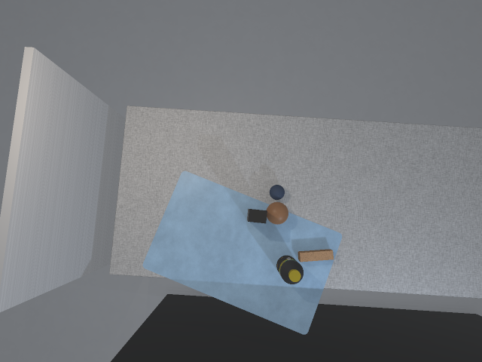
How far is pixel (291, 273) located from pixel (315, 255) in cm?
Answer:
13.8
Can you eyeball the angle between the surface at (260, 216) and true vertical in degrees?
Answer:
90
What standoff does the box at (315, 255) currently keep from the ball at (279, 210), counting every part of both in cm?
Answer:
10.0
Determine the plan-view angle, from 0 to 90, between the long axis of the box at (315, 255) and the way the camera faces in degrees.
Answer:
84
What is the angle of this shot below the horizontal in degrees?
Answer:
85
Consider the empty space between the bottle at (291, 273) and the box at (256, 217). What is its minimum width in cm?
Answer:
12.0
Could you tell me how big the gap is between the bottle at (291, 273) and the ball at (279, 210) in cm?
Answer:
9.8
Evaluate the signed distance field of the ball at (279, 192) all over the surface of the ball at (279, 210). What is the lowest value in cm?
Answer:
0.7
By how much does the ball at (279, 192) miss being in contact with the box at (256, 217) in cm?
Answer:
4.4
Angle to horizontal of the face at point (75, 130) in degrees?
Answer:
90
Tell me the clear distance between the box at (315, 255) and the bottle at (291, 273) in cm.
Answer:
0.8
